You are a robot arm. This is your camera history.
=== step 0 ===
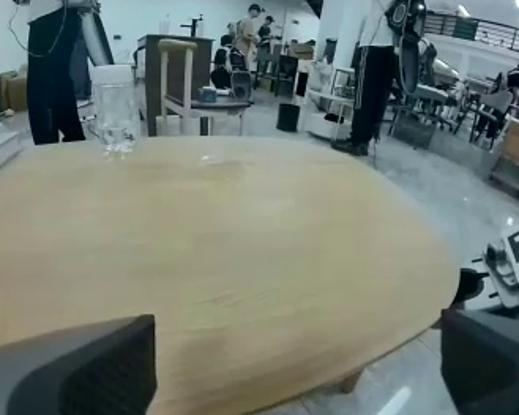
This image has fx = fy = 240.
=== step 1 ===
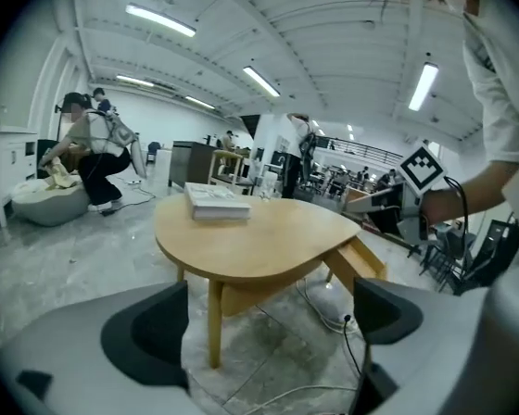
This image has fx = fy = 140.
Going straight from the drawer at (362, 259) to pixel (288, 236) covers 22 inches.
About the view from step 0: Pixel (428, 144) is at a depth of 104 inches.
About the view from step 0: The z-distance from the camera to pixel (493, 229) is 44 inches.
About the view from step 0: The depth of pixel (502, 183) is 73 inches.
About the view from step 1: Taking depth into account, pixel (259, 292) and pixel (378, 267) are 28 inches apart.
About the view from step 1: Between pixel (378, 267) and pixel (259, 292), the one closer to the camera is pixel (259, 292).
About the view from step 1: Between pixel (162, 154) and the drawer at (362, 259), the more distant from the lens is pixel (162, 154).
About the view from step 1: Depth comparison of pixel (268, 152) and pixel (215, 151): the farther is pixel (268, 152).
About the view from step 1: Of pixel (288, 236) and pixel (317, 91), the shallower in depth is pixel (288, 236).
